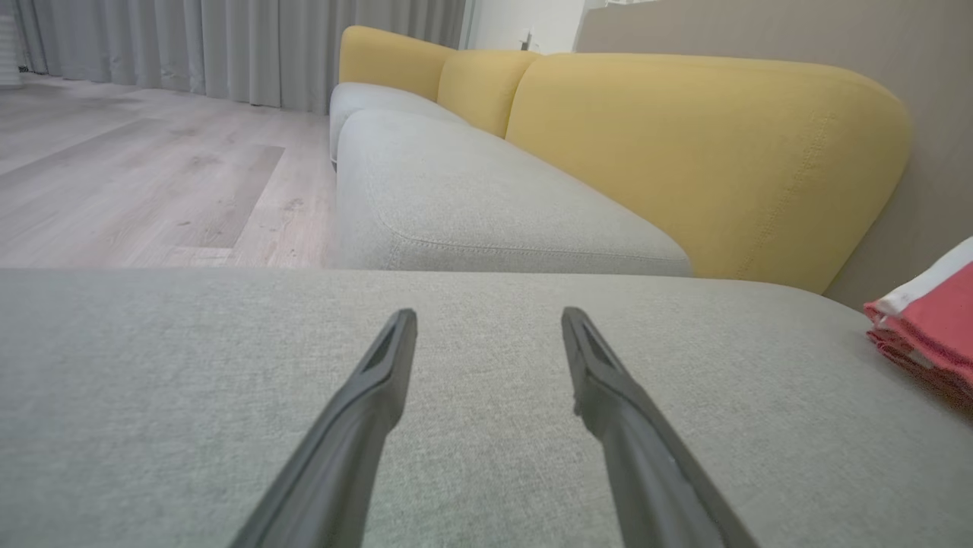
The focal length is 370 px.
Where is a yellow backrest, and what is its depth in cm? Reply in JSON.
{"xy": [748, 149], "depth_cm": 61.4}
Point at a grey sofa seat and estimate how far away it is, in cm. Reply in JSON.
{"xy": [173, 367], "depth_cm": 15.1}
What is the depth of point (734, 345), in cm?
27.0
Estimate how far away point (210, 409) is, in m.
0.136
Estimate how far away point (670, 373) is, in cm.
21.8
